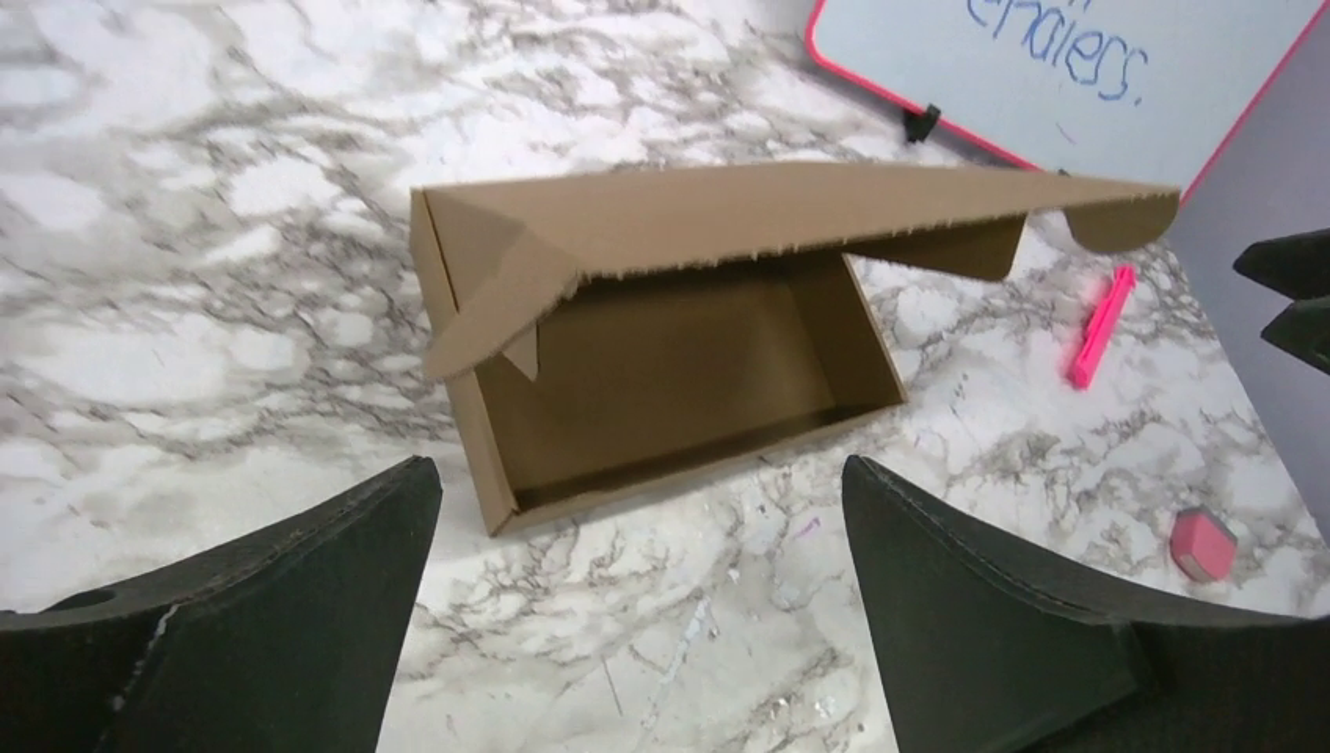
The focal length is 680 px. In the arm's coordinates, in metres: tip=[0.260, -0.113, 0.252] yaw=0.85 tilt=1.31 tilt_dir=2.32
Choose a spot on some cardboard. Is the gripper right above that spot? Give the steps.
Cardboard: at (657, 344)
Going straight down, the gripper lands at: (491, 596)
Gap right in the image ≈ 0.090 m
Gap up in the image ≈ 0.161 m
Image right, in the arm's axes = (cos(yaw), sin(yaw)) = (cos(0.85), sin(0.85)) = (0.660, 0.751)
Image up, in the arm's axes = (-sin(yaw), cos(yaw)) = (-0.751, 0.660)
Move = gap right · image right + gap up · image up = 0.090 · (0.660, 0.751) + 0.161 · (-0.751, 0.660) = (-0.062, 0.174) m
New position = tip + move = (0.260, -0.113) + (-0.062, 0.174) = (0.198, 0.061) m
Distance to move = √((-0.062)² + 0.174²) = 0.185 m
Lined up (within 0.02 m)? 0.185 ≥ 0.02, so no
